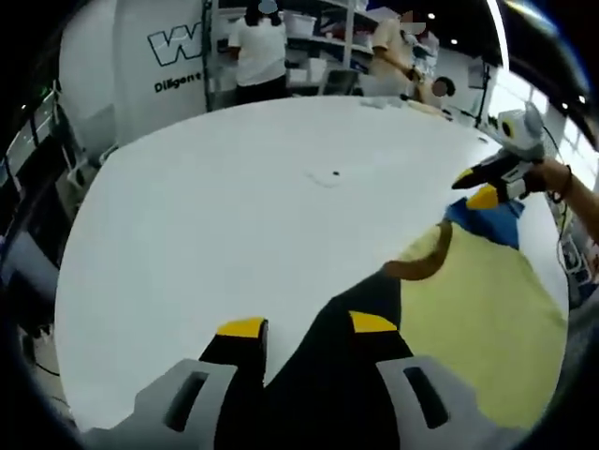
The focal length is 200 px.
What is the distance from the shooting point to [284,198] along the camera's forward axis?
0.23 metres

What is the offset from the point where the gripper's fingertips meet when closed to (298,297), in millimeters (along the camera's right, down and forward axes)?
(-2, 7, 26)

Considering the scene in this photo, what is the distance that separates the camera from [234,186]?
0.25 meters

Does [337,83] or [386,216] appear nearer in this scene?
[386,216]

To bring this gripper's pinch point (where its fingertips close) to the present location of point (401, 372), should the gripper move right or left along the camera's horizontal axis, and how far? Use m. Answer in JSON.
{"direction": "right", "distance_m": 0.037}

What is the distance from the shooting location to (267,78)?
44.60 inches

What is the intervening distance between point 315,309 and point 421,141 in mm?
532

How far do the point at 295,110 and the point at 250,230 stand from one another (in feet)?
1.68

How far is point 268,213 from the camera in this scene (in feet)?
0.71

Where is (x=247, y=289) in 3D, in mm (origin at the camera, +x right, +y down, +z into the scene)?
(-46, 52, 152)

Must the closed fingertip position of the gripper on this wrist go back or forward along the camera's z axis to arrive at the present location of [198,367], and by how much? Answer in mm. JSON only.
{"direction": "back", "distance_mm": 72}

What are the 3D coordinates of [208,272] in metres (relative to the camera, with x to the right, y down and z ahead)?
(-0.085, 0.042, 0.160)

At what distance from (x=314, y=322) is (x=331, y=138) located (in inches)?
13.98

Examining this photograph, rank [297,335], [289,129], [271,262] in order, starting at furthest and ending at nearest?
1. [289,129]
2. [271,262]
3. [297,335]

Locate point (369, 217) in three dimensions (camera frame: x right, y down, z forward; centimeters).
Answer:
(7.4, -0.8, 21.7)

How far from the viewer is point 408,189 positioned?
26.5 centimetres

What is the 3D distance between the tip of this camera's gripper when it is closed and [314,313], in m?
0.03

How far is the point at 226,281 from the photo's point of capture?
156mm

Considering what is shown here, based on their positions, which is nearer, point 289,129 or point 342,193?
point 342,193

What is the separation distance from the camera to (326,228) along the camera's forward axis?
20.3 cm

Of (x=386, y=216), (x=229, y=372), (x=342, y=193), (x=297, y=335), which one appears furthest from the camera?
(x=342, y=193)

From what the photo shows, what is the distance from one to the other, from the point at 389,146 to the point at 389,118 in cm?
31.8

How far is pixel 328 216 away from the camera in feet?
0.71

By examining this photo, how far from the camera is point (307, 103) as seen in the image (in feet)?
2.13

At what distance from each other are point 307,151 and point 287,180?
3.90 inches

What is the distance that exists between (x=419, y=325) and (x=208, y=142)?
0.47 m

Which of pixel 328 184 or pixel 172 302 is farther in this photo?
pixel 328 184
